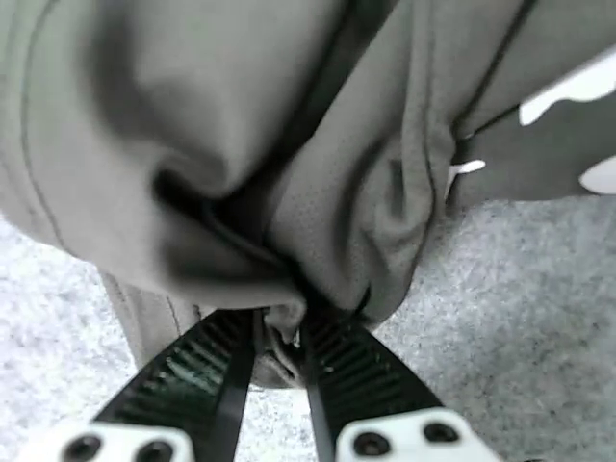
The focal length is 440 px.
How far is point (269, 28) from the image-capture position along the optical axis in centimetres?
12.4

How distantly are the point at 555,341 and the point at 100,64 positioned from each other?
15.2cm

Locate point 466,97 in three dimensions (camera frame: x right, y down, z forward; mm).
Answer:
(50, -38, 129)

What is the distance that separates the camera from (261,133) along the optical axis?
13.3cm

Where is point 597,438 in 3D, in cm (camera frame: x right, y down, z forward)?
(9.4, 6.7, 13.6)

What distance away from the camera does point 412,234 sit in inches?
5.50

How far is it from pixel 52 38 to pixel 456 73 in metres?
0.114

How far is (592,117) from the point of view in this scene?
128 millimetres

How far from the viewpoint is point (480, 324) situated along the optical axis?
0.126 meters

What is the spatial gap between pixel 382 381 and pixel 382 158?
66 mm

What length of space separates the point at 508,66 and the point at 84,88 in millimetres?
122

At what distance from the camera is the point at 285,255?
0.483ft

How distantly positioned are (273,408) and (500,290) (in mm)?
78

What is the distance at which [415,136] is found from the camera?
13.1 cm

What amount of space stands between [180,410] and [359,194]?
0.080 metres

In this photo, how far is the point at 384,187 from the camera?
0.139 m

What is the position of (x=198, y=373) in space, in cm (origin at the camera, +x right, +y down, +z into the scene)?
(-2.6, 3.9, 11.5)

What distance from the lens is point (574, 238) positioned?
11.5 centimetres
